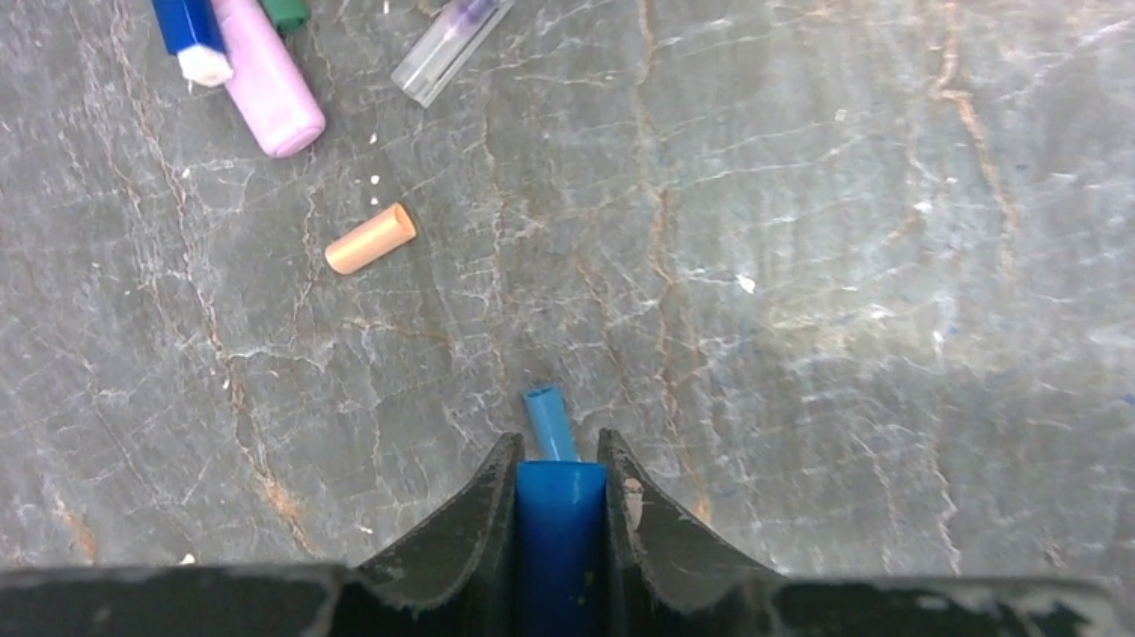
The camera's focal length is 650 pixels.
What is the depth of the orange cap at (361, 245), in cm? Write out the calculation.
True size ≈ 3.2 cm
Edge pixels: (330, 264), (409, 217)
Size in the image = √((409 - 330)² + (264 - 217)²) = 92 px
Distance = focal length × true size / size in the image = 650 × 3.2 / 92 = 22.6 cm
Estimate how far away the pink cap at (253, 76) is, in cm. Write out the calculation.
True size ≈ 2.3 cm
Edge pixels: (227, 92), (289, 56)
Size in the image = √((289 - 227)² + (92 - 56)²) = 72 px
Distance = focal length × true size / size in the image = 650 × 2.3 / 72 = 20.8 cm
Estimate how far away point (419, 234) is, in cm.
22.8
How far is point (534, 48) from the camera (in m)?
0.208
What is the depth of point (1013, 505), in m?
0.223
